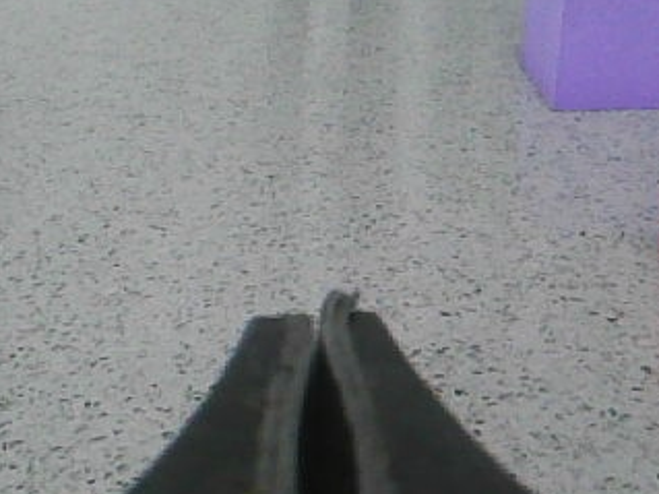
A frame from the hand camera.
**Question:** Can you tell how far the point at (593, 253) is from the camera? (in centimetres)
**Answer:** 31.2 cm

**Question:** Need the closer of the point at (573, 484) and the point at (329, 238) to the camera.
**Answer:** the point at (573, 484)

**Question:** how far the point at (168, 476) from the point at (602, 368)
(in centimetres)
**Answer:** 19.6 cm

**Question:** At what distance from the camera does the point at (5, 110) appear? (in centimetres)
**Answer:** 41.8 cm

